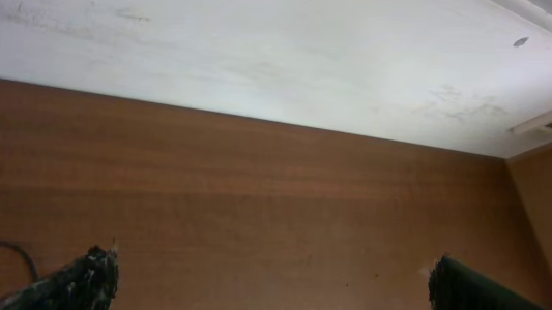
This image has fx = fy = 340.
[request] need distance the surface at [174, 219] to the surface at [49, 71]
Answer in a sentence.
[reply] A string stretched from the surface at [174, 219] to the surface at [49, 71] would measure 265mm.
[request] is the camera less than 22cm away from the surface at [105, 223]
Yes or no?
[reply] no
